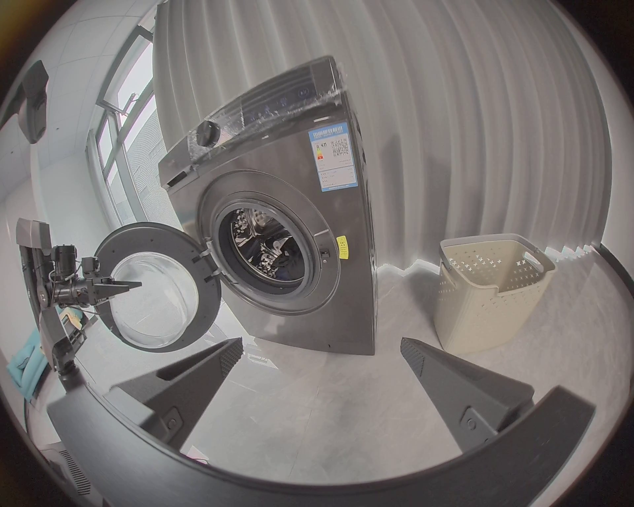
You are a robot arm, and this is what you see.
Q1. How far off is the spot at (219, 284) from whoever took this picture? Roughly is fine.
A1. 54cm.

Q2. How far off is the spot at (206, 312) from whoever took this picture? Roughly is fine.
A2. 51cm.

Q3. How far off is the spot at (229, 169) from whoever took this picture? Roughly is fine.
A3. 33cm.

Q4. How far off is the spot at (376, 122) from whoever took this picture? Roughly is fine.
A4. 62cm.

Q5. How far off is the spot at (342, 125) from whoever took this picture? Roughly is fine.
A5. 24cm.

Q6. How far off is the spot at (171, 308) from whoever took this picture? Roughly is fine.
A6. 38cm.

